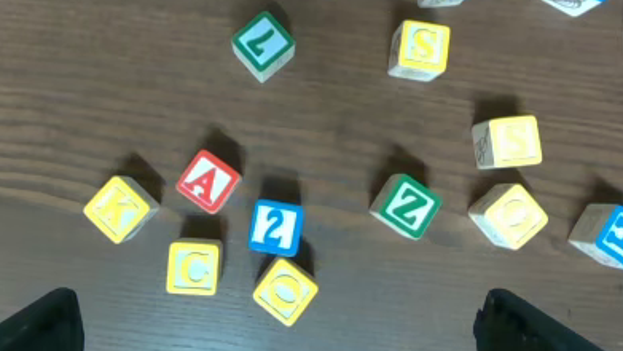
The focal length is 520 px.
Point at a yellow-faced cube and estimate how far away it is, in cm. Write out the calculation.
Position in the image: (287, 287)
Edges: (263, 274), (306, 307)
Apparent size = √((306 - 263)² + (307 - 274)²) = 54 px
Actual size ≈ 3.2 cm
Depth = focal length × actual size / apparent size = 520 × 3.2 / 54 = 30.8 cm
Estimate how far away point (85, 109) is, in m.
0.350
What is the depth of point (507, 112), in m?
0.351
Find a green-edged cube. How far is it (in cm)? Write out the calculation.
Position in the image: (262, 42)
Edges: (245, 25), (281, 66)
Apparent size = √((281 - 245)² + (66 - 25)²) = 55 px
Actual size ≈ 3.4 cm
Depth = focal length × actual size / apparent size = 520 × 3.4 / 55 = 32.1 cm
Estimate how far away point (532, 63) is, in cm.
35.5
